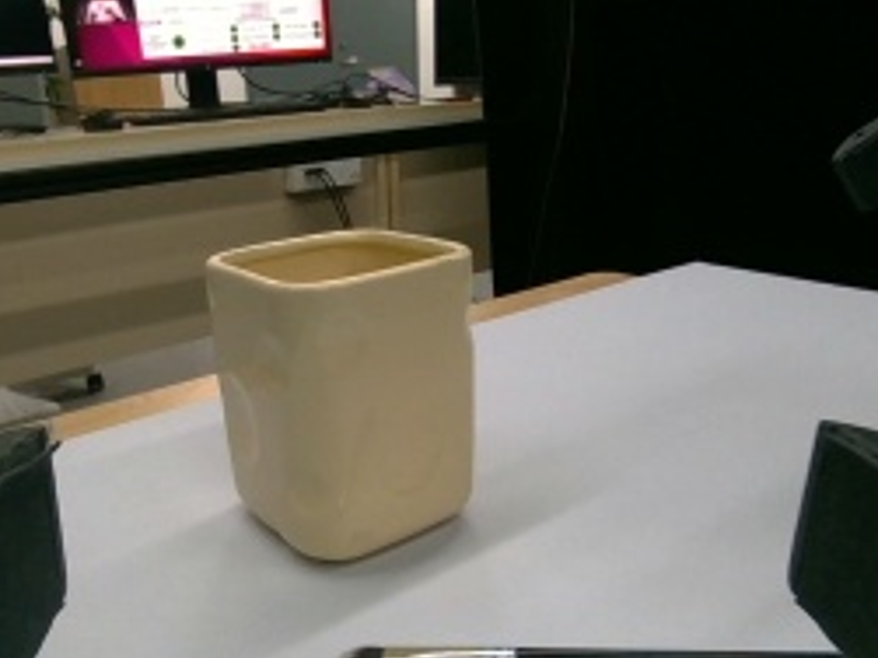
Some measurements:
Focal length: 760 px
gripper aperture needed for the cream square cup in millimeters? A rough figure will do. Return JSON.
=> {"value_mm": 97}
